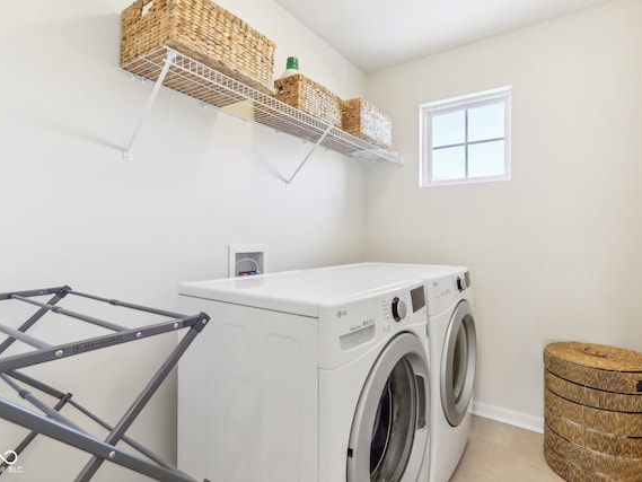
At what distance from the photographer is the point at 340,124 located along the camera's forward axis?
6.52 ft

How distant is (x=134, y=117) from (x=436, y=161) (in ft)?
6.39

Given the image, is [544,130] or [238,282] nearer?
[238,282]

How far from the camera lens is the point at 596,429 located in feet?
5.11

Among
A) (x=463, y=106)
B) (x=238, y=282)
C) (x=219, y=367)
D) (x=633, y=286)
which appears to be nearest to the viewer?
(x=219, y=367)

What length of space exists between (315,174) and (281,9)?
92 centimetres

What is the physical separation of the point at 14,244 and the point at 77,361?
42cm

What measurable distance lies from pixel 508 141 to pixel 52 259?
241cm

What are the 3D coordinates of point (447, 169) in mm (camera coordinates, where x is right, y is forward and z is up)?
(903, 2504, 507)

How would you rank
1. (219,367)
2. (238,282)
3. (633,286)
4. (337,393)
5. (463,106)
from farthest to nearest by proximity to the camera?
(463,106)
(633,286)
(238,282)
(219,367)
(337,393)

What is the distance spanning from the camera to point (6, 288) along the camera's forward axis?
3.48ft

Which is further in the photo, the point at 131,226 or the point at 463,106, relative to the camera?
the point at 463,106

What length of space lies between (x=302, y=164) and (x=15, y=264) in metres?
1.31

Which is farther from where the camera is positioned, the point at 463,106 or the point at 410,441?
the point at 463,106

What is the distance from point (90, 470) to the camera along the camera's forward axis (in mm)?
788

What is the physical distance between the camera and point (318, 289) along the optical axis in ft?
3.92

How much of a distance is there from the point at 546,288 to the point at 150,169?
7.19 ft

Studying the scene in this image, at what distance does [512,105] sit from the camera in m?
2.18

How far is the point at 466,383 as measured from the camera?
1.84m

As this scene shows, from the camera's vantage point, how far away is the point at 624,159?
1857mm

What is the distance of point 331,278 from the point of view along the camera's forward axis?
1.54 meters

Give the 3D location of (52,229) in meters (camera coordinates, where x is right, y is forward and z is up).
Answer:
(-0.85, 1.15, 0.04)

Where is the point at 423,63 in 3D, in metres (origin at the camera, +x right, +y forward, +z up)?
(0.73, 2.49, 1.25)
